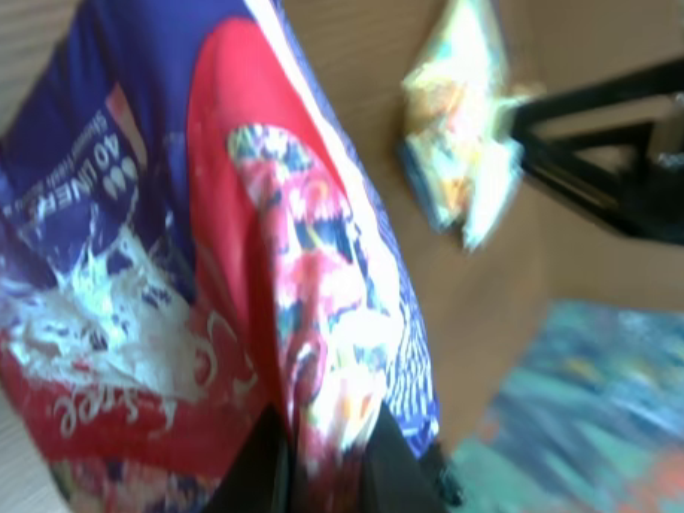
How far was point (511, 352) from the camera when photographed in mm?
699

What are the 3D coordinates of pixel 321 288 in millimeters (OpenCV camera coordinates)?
(-4, 5, 79)

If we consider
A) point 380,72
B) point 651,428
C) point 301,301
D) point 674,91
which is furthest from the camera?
point 651,428

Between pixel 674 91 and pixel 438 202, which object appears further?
pixel 438 202

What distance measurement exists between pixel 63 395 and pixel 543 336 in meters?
0.89

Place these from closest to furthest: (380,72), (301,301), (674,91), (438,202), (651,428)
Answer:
(301,301) → (674,91) → (380,72) → (438,202) → (651,428)

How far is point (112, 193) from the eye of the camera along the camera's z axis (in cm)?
11.0

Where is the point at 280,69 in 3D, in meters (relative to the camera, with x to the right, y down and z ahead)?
(-0.012, -0.036, 0.091)

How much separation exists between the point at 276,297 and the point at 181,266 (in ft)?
0.11

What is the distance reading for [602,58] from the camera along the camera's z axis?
0.63m

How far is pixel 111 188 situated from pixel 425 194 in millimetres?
410

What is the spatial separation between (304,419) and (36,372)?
4.05 inches

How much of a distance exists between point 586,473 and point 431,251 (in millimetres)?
743

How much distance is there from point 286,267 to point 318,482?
0.107ft

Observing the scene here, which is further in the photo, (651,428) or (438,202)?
(651,428)

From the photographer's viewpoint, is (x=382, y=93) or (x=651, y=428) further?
(x=651, y=428)

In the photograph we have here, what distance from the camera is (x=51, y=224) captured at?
0.12 metres

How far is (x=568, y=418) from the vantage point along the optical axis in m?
0.95

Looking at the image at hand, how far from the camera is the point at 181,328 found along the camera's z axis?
0.10 metres

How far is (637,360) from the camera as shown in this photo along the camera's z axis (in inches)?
32.46

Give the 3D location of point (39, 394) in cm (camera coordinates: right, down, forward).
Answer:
(-8.8, 4.0, 13.5)

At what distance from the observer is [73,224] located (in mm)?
118

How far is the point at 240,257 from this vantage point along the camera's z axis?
0.08 meters
